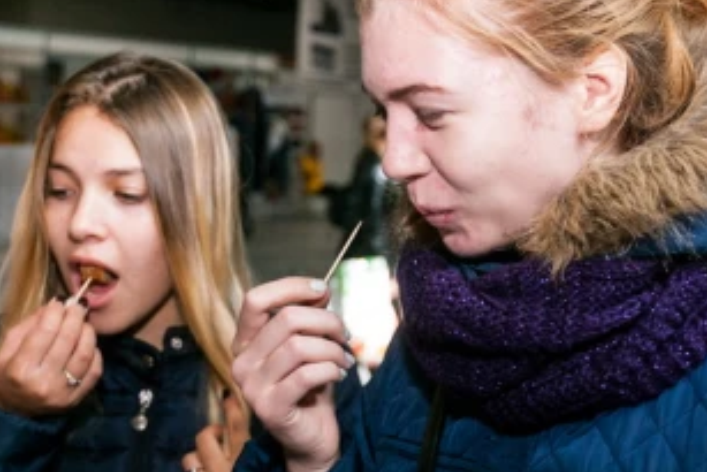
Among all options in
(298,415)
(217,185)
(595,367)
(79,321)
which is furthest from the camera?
(217,185)

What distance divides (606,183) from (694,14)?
0.75 ft

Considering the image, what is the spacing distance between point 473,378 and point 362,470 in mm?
262

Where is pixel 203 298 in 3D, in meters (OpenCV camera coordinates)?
(-0.24, 0.10, 1.75)

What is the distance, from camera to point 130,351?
1.72 metres

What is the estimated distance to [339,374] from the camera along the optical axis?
1.16 m

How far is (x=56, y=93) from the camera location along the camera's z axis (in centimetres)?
184

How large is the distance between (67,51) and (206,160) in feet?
46.2

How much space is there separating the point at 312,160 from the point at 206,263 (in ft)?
50.0

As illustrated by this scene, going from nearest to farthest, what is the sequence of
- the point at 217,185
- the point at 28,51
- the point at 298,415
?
1. the point at 298,415
2. the point at 217,185
3. the point at 28,51

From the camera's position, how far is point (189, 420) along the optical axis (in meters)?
1.69

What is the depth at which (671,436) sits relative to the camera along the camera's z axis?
0.97 metres

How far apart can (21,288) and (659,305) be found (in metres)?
1.20

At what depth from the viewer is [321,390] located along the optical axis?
1.24 meters

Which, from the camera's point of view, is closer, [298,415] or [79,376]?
[298,415]

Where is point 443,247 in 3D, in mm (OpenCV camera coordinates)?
(98, 12, 1187)

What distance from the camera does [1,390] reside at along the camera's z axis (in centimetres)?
147

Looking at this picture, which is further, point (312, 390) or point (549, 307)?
point (312, 390)

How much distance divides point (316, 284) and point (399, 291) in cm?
9

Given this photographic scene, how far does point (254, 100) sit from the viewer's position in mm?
16005

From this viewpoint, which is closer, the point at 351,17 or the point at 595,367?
the point at 595,367

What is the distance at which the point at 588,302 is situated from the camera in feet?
3.28

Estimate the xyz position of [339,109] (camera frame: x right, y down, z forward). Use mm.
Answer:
(-234, -2207, 19099)
